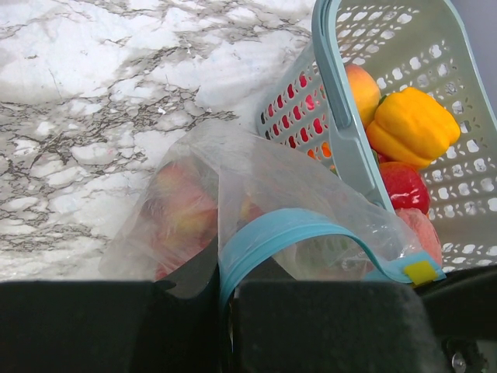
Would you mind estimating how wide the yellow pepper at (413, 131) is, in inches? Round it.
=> Probably around 3 inches.
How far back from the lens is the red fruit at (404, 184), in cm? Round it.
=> The camera is 30 centimeters from the red fruit at (404, 184).
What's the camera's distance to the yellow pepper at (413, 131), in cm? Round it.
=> About 30 centimeters.
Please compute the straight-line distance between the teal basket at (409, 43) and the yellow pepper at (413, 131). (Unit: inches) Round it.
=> Roughly 4 inches.
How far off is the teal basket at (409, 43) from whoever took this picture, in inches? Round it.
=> The depth is 13 inches.
